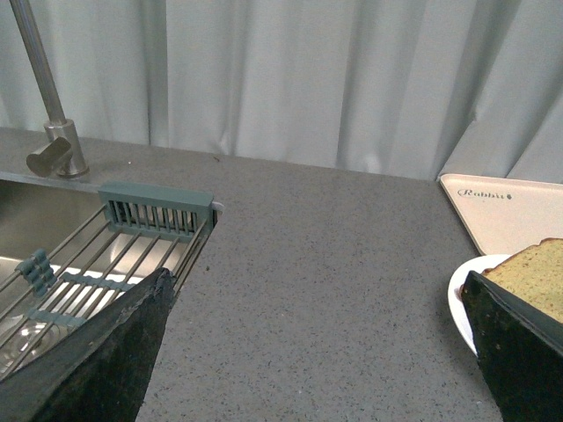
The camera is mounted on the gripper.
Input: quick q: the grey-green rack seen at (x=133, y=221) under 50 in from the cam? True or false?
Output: True.
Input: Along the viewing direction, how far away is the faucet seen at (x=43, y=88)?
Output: 20.8 in.
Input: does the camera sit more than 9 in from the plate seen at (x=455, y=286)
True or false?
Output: True.
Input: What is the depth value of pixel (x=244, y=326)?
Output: 14.6 in.
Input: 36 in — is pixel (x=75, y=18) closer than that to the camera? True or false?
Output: True.
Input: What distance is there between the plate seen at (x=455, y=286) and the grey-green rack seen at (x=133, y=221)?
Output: 18.4 in.
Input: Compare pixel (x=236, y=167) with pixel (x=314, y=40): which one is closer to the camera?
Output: Pixel (x=314, y=40).
